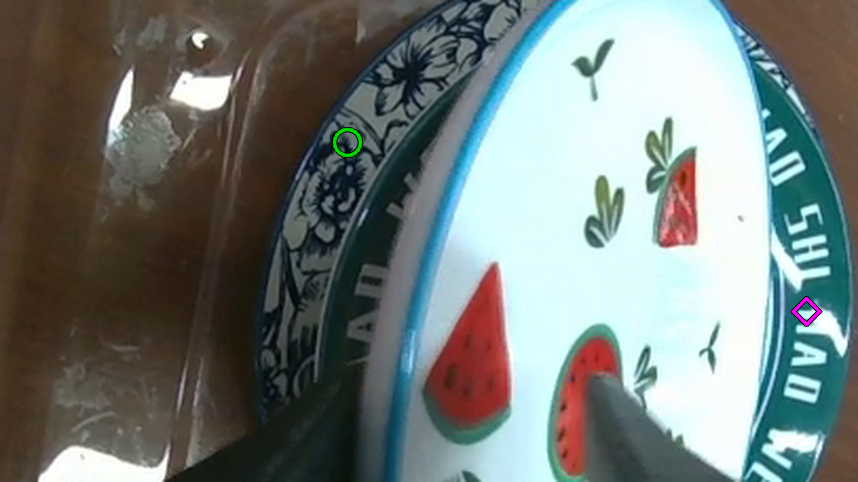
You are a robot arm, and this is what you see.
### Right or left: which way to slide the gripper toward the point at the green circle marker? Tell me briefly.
Left.

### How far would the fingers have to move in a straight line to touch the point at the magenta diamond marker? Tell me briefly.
178mm away.

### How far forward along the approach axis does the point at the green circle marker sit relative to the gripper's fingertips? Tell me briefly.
74mm along the approach axis.

